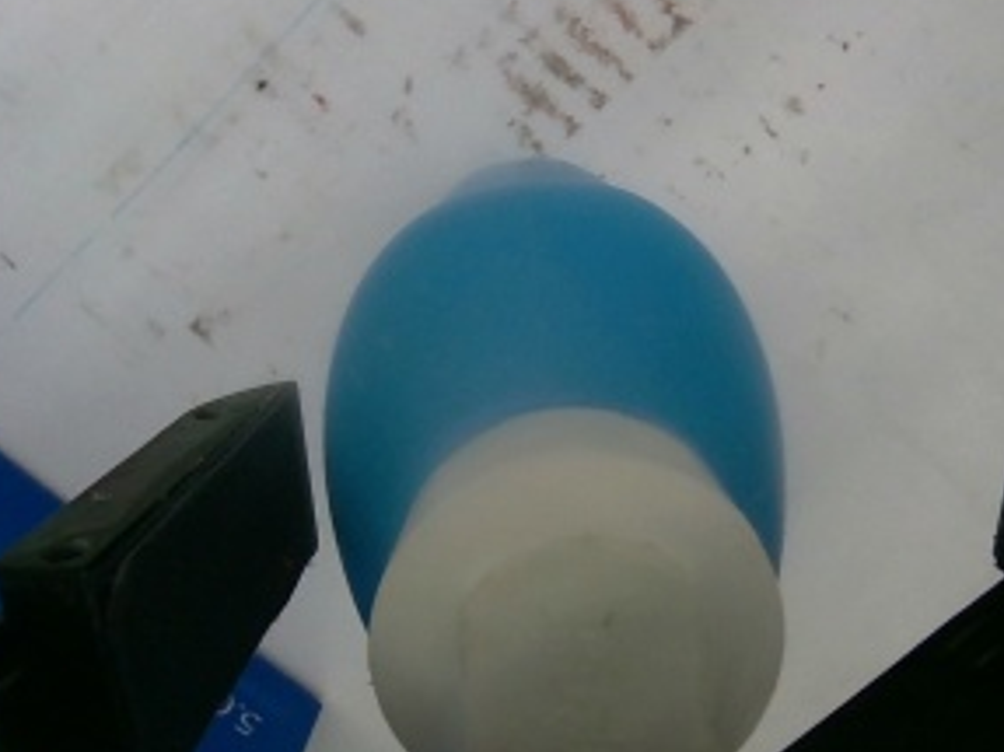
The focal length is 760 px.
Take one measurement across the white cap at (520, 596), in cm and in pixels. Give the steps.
Real size ≈ 3.0 cm
Edges: (379, 596), (778, 596)
Size in the image = 778 - 379 = 399 px
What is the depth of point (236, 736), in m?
0.23
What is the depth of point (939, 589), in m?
0.27
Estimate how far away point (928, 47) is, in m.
0.23
